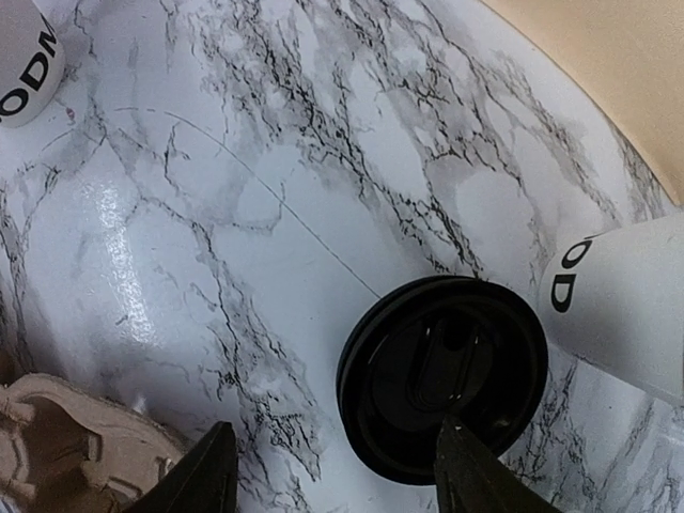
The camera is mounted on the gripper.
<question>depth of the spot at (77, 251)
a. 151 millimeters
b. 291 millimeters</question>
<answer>a. 151 millimeters</answer>
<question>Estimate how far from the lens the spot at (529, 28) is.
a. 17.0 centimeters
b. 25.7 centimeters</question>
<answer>a. 17.0 centimeters</answer>
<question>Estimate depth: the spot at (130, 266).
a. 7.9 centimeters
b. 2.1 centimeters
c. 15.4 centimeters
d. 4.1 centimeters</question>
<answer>c. 15.4 centimeters</answer>
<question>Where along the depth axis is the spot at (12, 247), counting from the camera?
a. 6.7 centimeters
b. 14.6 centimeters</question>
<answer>b. 14.6 centimeters</answer>
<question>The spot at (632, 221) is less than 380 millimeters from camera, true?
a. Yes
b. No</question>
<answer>a. Yes</answer>
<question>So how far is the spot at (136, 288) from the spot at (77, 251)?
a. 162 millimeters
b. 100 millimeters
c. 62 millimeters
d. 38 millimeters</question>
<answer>d. 38 millimeters</answer>
